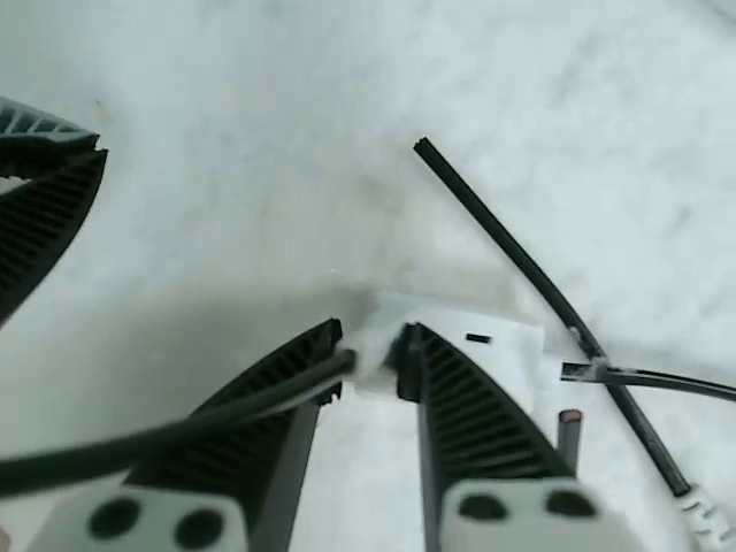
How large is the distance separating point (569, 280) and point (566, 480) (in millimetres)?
94

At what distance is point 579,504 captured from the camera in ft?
0.253

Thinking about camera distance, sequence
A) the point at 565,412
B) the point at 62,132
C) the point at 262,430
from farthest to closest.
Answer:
the point at 565,412
the point at 62,132
the point at 262,430

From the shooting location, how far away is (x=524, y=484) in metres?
0.080

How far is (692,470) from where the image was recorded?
0.164 m

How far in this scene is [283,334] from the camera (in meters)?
0.166

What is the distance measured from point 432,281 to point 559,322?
4.2 cm

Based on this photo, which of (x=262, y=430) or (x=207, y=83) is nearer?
(x=262, y=430)

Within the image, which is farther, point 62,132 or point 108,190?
point 108,190

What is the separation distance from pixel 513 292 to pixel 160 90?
5.16 inches

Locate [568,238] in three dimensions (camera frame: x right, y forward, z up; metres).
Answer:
(0.060, 0.166, 0.012)

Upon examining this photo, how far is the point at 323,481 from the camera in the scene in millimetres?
164

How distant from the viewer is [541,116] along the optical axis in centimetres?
16.6

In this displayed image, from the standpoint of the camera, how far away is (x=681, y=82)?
165mm

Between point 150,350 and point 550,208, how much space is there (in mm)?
135

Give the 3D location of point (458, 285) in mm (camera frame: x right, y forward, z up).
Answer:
(25, 166, -3)

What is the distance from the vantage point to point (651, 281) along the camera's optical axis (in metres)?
0.165

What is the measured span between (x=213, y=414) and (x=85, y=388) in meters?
0.094

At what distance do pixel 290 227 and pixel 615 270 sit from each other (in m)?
0.105

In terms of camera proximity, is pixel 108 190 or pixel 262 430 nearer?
pixel 262 430

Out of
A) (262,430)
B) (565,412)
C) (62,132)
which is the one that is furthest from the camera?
(565,412)

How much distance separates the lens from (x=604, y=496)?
0.164 m

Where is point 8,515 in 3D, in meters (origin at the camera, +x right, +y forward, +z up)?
(-0.118, 0.163, -0.076)
